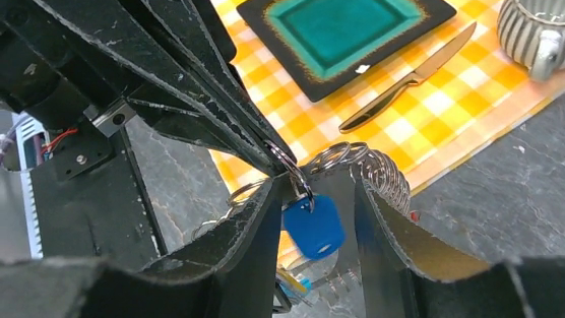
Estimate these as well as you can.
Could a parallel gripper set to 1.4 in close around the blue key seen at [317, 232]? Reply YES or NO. YES.
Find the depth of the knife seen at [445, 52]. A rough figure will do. Approx. 46 cm.
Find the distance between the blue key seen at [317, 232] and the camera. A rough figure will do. Approx. 16 cm.
